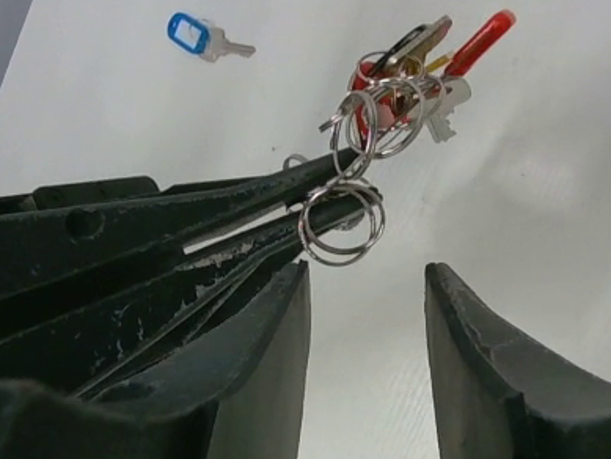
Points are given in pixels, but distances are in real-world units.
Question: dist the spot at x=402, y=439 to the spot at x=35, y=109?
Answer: Around 44.2 cm

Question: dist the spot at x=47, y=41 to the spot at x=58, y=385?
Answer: Around 50.7 cm

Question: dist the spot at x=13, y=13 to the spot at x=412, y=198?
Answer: Around 50.3 cm

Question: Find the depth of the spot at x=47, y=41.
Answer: Around 57.6 cm

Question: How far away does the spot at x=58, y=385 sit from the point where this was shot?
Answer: Around 14.8 cm

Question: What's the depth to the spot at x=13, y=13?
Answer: Around 64.1 cm

